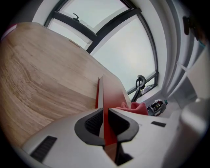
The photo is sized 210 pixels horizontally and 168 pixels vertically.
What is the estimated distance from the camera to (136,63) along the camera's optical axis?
0.966 meters

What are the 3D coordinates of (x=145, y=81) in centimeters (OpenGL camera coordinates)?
(45.1, 3.2, -46.3)

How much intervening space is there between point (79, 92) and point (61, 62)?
0.130m

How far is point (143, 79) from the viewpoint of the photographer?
496 mm

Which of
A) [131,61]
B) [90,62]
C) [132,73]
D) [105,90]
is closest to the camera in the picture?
[105,90]

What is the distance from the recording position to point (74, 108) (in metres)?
0.094

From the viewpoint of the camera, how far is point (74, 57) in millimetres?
208

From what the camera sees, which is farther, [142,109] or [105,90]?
[105,90]

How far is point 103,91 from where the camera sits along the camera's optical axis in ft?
0.507

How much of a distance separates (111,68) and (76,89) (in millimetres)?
958

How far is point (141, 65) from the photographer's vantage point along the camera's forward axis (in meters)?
1.000

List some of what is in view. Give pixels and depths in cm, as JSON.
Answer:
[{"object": "cloth", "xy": [135, 107], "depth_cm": 12.1}]

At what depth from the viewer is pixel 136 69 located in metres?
1.076

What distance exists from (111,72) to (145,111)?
526mm

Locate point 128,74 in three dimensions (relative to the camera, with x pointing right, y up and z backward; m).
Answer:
(0.596, 0.226, -1.147)

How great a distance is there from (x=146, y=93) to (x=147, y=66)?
4.693 feet

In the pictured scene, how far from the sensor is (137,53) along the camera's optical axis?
80.6cm

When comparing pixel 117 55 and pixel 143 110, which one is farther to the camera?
pixel 117 55
